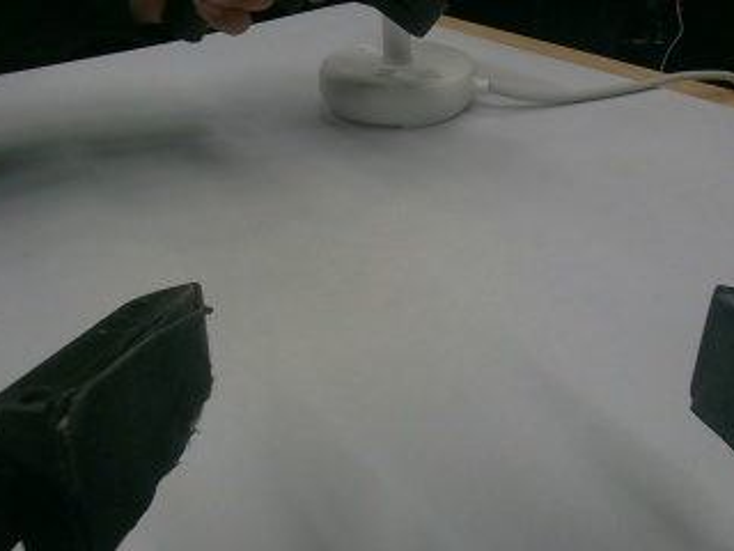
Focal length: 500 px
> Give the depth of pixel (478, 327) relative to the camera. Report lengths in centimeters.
~20.7 centimeters
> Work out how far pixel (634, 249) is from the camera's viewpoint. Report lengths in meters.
~0.239 meters
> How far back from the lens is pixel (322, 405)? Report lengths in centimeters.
~18.2 centimeters
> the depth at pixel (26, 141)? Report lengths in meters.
~0.363 meters
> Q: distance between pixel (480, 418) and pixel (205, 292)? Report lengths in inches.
~5.3 inches
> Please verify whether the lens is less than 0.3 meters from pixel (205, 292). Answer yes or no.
yes
